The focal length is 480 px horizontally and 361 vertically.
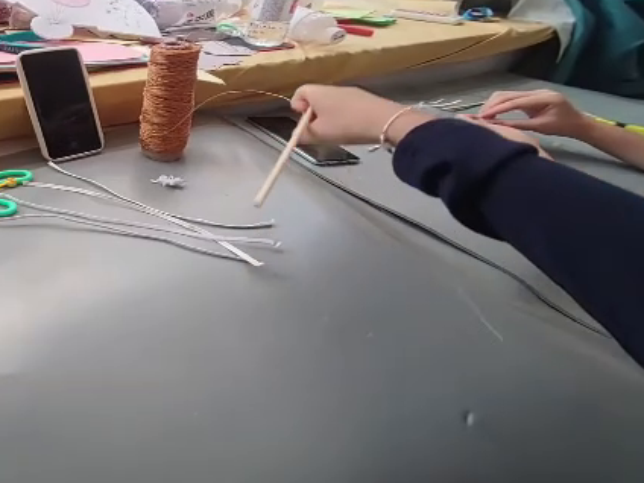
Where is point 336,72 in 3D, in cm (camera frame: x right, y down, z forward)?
(3.3, -34.8, 80.9)

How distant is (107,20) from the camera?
0.62m

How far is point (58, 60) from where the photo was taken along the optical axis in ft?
1.44

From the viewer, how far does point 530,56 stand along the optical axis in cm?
137.3

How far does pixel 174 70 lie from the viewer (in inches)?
17.89

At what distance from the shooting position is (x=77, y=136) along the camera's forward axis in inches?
19.73

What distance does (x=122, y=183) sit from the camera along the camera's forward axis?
0.48m

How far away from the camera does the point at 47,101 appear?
0.45 metres

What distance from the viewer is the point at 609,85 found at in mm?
1466

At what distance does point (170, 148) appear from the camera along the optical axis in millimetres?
534
